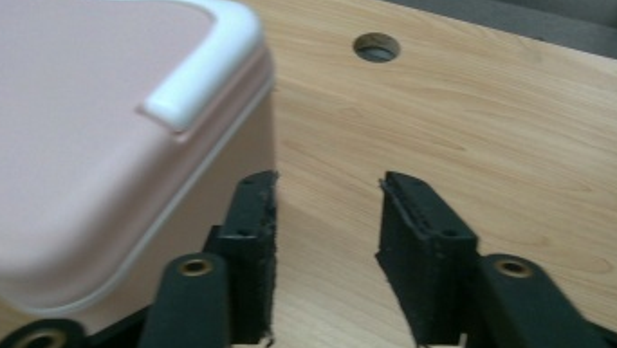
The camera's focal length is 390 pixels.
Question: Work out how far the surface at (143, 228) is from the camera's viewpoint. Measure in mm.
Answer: 162 mm.

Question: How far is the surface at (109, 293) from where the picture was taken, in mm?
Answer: 155 mm.

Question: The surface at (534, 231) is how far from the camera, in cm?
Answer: 29.1 cm.

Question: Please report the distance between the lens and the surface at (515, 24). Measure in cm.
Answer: 143.5 cm.

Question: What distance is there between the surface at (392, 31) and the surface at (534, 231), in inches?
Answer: 9.9 in.

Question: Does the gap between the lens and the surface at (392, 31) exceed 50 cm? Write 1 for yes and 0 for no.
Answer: 0

